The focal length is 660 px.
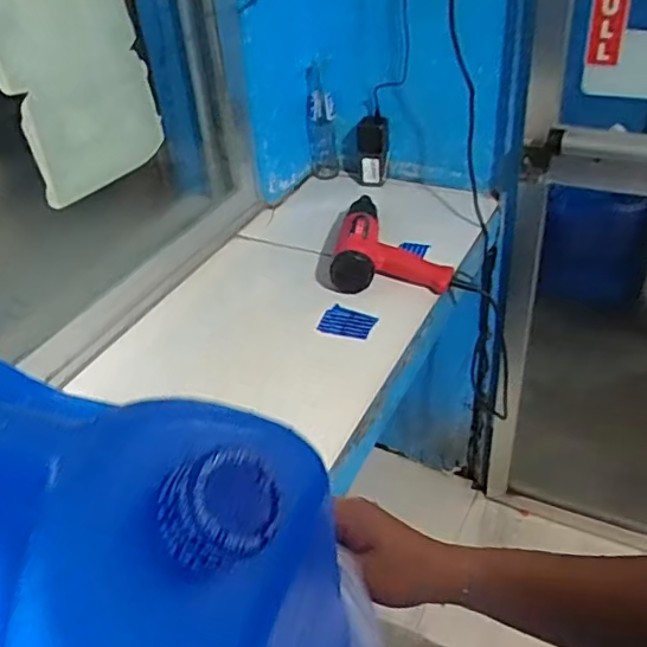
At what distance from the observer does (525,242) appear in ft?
4.16

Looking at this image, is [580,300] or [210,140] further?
[580,300]

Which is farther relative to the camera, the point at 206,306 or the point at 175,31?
the point at 175,31

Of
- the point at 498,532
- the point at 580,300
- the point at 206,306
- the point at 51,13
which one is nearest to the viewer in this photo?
the point at 51,13

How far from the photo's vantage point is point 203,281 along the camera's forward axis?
3.415ft

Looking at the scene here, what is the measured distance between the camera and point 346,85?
122.1 centimetres

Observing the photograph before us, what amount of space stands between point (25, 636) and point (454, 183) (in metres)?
1.10

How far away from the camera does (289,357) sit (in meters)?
0.98

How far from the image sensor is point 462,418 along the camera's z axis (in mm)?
1597

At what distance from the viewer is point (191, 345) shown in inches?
38.40

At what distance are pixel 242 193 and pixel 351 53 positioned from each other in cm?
31.5

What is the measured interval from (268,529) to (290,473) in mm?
70

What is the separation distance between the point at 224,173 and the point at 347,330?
454 millimetres

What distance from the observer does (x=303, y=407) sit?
0.97 meters

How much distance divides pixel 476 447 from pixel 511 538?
0.23 m

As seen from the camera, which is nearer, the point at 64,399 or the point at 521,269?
the point at 64,399

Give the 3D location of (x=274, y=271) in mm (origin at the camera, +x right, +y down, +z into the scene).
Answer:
(-81, -85, 1099)

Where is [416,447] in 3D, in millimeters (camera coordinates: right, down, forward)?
(237, 316, 1694)

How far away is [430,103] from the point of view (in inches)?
46.93

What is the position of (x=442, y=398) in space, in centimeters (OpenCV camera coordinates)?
(27.7, 17.5, 154.6)

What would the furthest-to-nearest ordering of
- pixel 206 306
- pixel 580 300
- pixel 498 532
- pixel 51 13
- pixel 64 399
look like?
pixel 580 300, pixel 498 532, pixel 206 306, pixel 51 13, pixel 64 399

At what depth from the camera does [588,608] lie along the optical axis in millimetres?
453

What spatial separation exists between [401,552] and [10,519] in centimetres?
24.1
